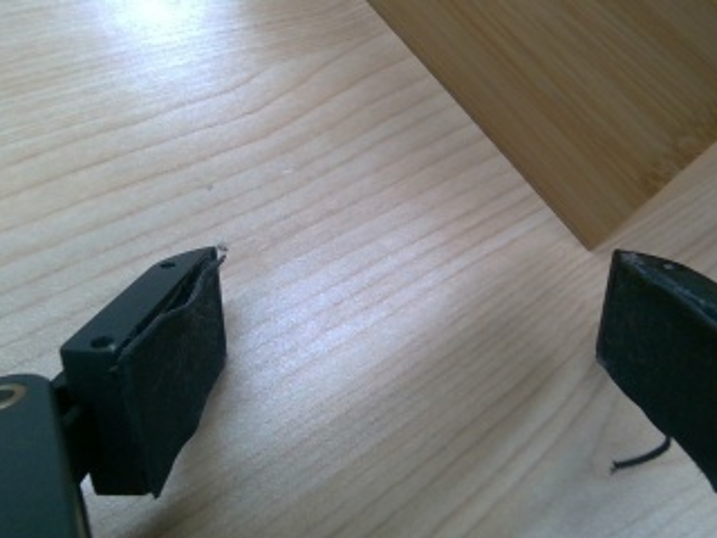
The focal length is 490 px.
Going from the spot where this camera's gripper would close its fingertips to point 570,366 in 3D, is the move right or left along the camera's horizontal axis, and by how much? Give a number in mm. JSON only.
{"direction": "right", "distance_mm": 37}

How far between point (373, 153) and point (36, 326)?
0.088 meters

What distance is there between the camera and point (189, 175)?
12.0 centimetres

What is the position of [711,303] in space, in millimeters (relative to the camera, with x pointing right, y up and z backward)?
(50, -5, -68)

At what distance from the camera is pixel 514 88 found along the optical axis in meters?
0.122

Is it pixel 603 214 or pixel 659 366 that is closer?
pixel 659 366

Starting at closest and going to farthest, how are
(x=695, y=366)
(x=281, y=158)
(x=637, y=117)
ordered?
(x=695, y=366), (x=637, y=117), (x=281, y=158)

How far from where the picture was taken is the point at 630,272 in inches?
3.20

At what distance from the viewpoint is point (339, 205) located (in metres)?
0.122

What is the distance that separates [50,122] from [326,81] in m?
0.073

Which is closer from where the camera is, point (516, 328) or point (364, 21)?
point (516, 328)

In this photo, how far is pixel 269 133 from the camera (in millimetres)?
129

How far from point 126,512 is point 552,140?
0.398 feet

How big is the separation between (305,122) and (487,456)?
0.095 metres

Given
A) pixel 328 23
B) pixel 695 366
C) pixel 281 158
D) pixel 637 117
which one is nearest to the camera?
pixel 695 366

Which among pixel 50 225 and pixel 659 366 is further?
pixel 50 225

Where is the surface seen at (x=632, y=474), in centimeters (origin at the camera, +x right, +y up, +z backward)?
(5.8, -4.3, -10.1)

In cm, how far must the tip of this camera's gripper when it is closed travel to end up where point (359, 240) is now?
1.8

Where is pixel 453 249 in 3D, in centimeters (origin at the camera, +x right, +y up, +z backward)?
(2.4, 0.5, -12.0)

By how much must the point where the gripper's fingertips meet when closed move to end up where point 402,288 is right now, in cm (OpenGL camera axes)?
(-0.1, 0.2, -0.2)

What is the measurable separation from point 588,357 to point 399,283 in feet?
0.153

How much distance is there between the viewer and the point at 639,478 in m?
0.101

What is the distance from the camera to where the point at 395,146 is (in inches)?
5.22

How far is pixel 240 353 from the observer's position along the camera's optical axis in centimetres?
10.2

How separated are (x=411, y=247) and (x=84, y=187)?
8.0 cm

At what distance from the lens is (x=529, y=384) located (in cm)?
10.7

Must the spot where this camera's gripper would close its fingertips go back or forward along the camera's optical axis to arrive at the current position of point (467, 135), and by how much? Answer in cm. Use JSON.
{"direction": "forward", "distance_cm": 2.5}
